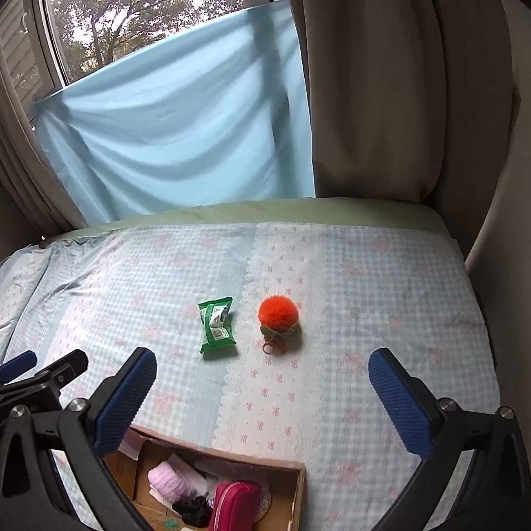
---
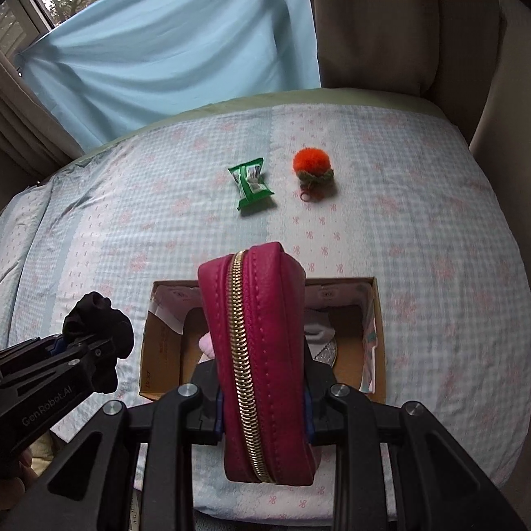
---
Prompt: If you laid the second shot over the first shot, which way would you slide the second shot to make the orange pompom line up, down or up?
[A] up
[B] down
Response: [B] down

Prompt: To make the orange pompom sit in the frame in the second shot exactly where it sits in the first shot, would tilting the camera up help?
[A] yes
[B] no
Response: [A] yes

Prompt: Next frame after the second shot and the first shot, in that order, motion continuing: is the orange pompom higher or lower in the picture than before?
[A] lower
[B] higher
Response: [A] lower

